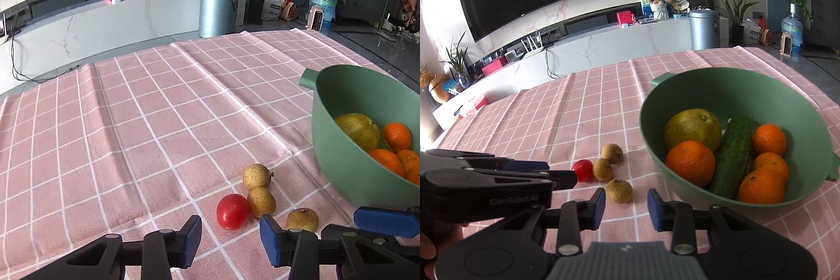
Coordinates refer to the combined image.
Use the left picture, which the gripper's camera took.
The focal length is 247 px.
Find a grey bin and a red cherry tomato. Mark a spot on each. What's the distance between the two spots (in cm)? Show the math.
Grey bin: pixel (218, 7), depth ~ 130.8 cm
Red cherry tomato: pixel (232, 216), depth ~ 18.6 cm
Gap in the image plane ~ 99.3 cm
Depth gap = 130.8 - 18.6 = 112.2 cm
Straight-line distance = sqrt(gap in the image plane**2 + depth gap**2) = sqrt(99.3**2 + 112.2**2) = 149.8 cm
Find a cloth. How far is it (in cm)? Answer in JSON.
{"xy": [130, 126], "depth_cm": 27.3}
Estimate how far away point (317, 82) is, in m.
0.221
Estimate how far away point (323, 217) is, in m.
0.210
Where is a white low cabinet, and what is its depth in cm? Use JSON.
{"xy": [97, 30], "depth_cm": 117.6}
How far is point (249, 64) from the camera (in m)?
0.399
